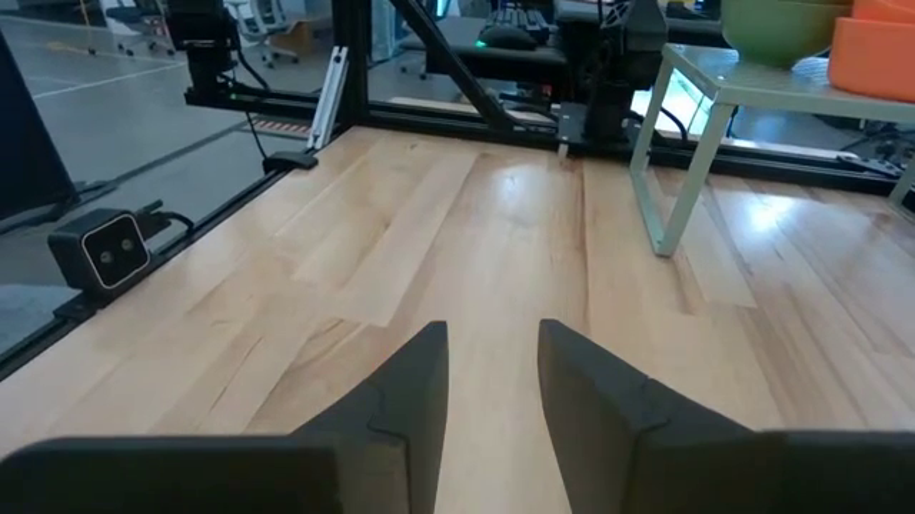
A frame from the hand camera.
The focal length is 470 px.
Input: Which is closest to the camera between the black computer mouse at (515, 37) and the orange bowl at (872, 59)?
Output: the orange bowl
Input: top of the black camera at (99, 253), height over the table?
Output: 5.5 cm
